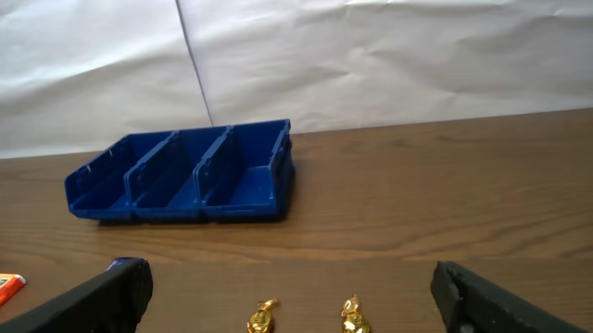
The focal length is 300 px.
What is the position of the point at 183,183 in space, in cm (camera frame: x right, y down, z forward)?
(-18.3, 2.3, 50.1)

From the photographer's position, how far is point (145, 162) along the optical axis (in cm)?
41.5

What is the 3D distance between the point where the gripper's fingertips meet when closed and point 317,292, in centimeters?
21.2

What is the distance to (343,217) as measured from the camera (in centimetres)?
37.9

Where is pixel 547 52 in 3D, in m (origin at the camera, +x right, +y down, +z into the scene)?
(0.396, -0.185, 0.473)

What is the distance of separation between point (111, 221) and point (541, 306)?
515 millimetres

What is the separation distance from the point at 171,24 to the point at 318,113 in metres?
0.302

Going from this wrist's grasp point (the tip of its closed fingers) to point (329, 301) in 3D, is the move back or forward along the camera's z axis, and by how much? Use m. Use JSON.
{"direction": "forward", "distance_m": 0.182}

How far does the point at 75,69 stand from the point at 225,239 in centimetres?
50.5

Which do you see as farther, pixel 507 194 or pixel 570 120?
pixel 570 120

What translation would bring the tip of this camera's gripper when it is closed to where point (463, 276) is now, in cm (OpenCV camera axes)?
(4.6, -0.1, -1.7)

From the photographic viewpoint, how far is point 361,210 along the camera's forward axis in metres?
0.386

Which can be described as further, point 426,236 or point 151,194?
point 151,194

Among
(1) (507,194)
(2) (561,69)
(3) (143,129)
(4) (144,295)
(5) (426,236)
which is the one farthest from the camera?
(3) (143,129)

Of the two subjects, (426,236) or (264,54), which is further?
(264,54)

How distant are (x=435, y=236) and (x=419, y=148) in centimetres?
20.5

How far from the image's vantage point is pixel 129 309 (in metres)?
0.083

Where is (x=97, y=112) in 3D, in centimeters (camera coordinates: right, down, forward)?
(-42.3, -12.3, 64.6)

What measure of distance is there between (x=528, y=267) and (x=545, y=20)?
15.50 inches

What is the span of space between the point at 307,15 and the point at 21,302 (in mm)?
538

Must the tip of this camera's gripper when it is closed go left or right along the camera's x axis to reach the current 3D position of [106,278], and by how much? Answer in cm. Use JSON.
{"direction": "left", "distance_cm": 5.0}

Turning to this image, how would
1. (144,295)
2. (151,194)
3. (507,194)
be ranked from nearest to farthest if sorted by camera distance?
(144,295) → (507,194) → (151,194)

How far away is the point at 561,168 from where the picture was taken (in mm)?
397

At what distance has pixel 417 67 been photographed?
0.508 metres

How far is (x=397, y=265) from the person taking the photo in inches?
12.03

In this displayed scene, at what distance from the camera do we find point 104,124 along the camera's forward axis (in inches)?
25.98

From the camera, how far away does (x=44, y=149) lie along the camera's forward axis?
72.6 centimetres
